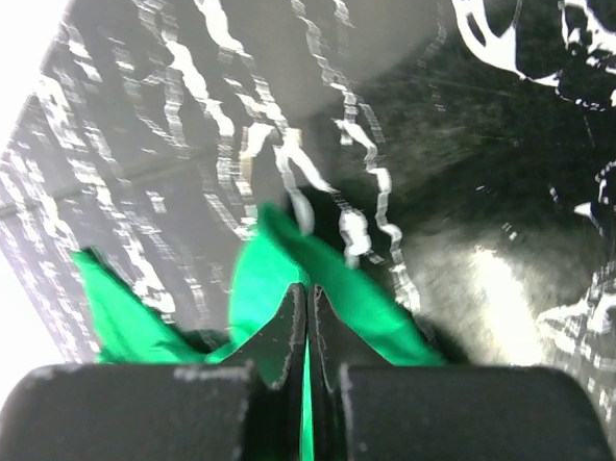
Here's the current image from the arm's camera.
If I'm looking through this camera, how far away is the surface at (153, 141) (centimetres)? 25 centimetres
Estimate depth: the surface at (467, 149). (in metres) 0.13 metres
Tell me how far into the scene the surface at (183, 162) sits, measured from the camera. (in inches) 9 inches
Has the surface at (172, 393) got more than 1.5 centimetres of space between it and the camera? Yep
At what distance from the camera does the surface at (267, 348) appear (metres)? 0.09 metres
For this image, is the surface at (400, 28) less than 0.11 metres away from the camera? Nope
